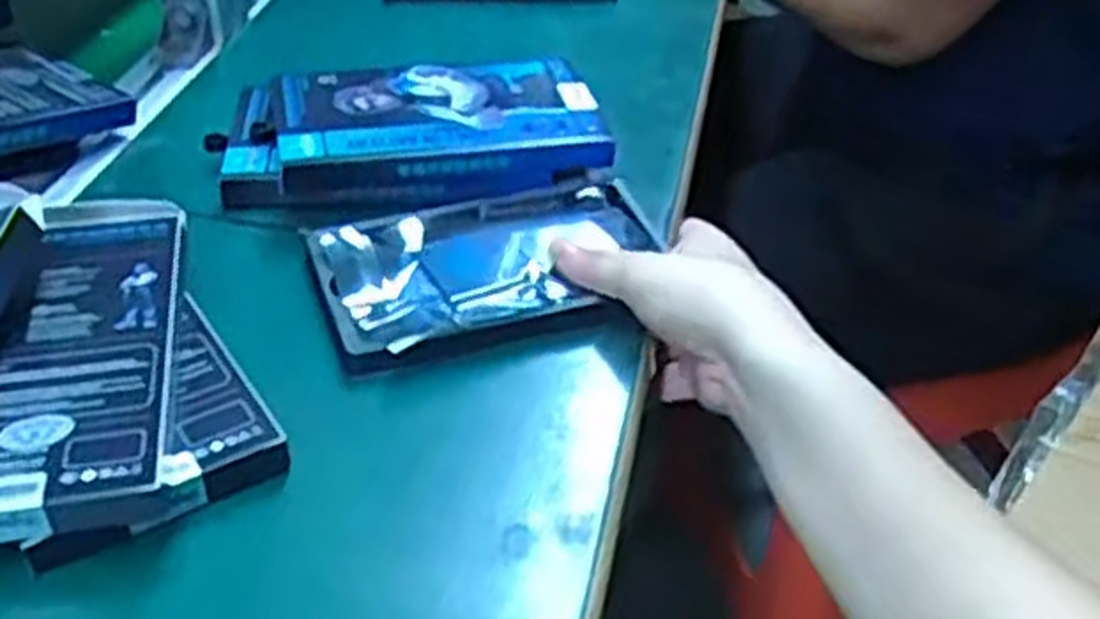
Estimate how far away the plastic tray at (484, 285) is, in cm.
52.5
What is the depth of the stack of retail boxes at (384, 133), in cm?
60.5
